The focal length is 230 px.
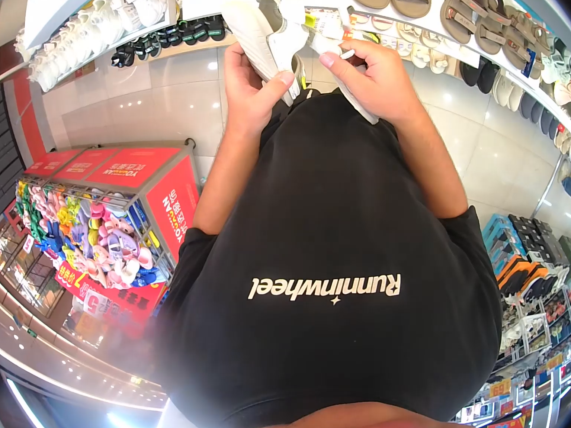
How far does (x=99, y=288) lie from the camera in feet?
4.510

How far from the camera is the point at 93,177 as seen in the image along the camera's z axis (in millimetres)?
1228

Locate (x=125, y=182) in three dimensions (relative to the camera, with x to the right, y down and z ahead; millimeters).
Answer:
(-971, -195, 1139)

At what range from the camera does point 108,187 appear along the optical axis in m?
1.118

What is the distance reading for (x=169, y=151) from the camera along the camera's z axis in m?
1.434

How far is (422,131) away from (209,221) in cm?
33.0

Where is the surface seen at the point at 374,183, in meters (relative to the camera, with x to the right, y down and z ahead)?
(0.090, -0.031, 0.218)

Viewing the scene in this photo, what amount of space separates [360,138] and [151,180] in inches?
50.15

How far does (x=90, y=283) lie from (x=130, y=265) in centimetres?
78.0

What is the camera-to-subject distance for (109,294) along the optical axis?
137.1 centimetres

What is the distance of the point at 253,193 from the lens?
25.9 cm

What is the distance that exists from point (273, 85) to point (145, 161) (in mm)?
1462

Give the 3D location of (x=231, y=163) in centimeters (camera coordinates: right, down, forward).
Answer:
(-7.4, -7.0, 30.3)

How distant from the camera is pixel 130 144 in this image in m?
1.570

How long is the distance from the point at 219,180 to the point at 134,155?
1.565 metres

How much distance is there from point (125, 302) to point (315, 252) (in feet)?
6.244

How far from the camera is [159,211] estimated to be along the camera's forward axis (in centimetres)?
128.3

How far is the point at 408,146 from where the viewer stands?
254 millimetres
